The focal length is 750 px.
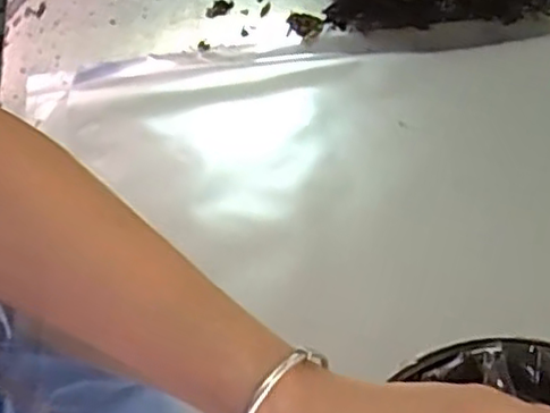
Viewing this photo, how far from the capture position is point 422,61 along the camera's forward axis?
501mm

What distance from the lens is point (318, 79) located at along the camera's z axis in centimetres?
50.4

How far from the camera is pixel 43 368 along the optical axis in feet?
1.660

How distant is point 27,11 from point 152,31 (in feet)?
0.327

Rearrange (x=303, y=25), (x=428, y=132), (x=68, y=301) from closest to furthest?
(x=68, y=301) → (x=428, y=132) → (x=303, y=25)

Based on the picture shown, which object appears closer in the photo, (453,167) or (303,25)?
(453,167)

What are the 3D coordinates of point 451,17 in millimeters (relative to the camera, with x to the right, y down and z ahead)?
(128, -137, 521)

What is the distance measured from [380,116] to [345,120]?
0.079ft

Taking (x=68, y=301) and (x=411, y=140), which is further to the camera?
(x=411, y=140)

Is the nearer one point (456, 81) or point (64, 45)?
point (456, 81)

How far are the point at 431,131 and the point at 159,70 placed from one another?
20.6cm

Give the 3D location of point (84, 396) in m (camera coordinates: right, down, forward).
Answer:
(-0.121, 0.121, 0.523)

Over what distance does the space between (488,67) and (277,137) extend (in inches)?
6.02

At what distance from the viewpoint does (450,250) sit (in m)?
0.488

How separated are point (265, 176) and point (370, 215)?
75 millimetres

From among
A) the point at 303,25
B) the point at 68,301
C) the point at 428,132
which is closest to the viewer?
the point at 68,301

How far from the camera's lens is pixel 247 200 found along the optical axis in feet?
1.694

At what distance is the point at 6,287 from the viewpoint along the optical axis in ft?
1.197

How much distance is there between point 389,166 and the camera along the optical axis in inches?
19.44

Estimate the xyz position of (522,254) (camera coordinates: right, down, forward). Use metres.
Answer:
(0.161, 0.032, 0.477)

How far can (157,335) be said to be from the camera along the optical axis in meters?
0.342

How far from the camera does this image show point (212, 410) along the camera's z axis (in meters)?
0.336

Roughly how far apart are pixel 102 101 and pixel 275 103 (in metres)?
0.126
